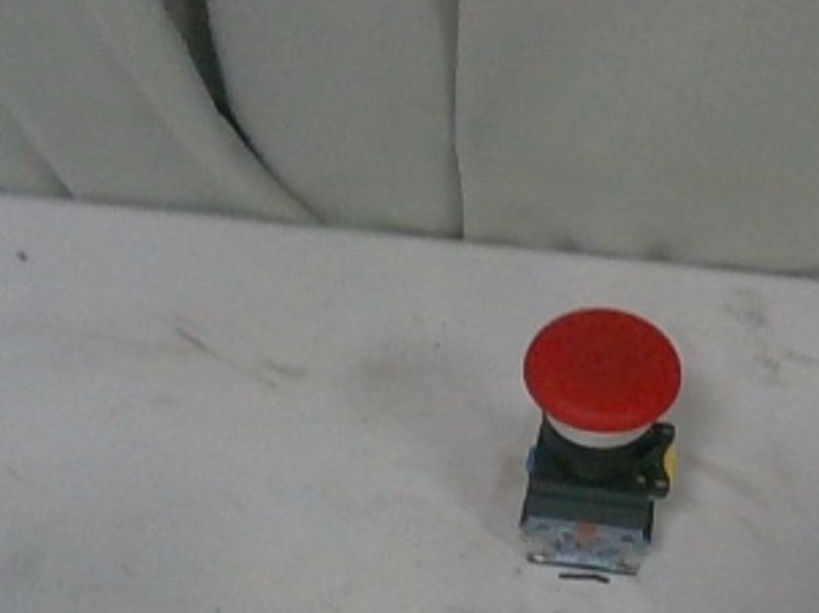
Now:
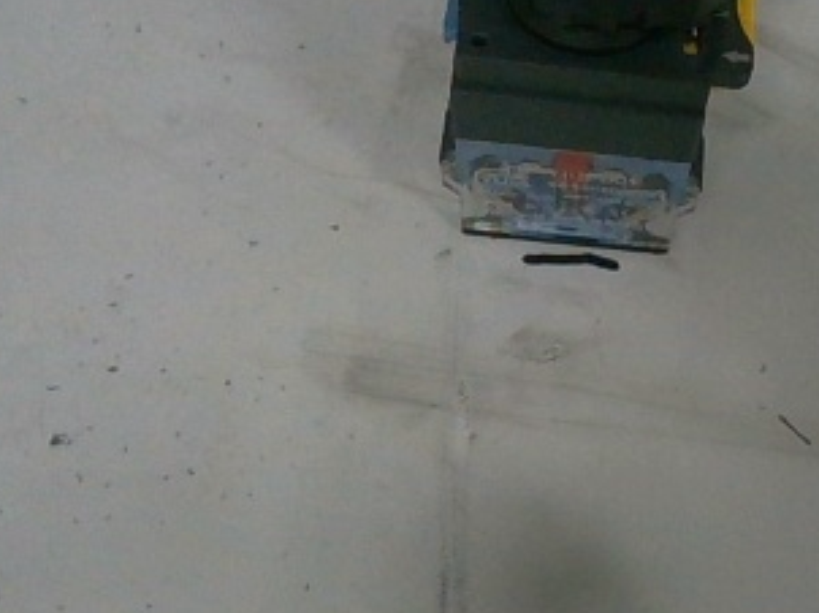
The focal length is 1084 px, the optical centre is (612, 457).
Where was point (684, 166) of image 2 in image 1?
[640, 532]
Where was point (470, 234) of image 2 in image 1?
[532, 562]
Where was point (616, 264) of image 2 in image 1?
[608, 580]
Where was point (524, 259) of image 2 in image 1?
[559, 576]
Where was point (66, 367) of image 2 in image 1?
out of view
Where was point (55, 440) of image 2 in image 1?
out of view
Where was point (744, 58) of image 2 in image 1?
[664, 484]
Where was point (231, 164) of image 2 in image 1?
[410, 522]
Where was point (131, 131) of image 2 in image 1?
[360, 504]
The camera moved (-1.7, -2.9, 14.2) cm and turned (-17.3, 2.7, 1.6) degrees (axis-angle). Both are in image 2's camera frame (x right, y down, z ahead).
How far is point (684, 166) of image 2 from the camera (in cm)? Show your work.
In image 1: (640, 532)
Lens distortion: small
With the camera's turn undone = (640, 532) rotated by (17.3, -2.7, -1.6) degrees = (586, 200)
Disparity in x = 586 - 684 = -98 px
Pixels from centre = 586 - 612 = -26 px
Depth = (focal length * move right - pixels from centre * move ahead) / disparity = (1084 * (-1.7) - (-26) * 14.2) / (-98) = (-1842.8 - (-369.2)) / (-98) = -1473.6 / (-98) = 15.0 cm
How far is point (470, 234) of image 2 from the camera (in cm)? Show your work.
In image 1: (532, 562)
Lens distortion: small
With the camera's turn undone = (532, 562) rotated by (17.3, -2.7, -1.6) degrees = (477, 234)
Disparity in x = 477 - 470 = 7 px, too small to triangulate
Estimated depth: about 16.5 cm
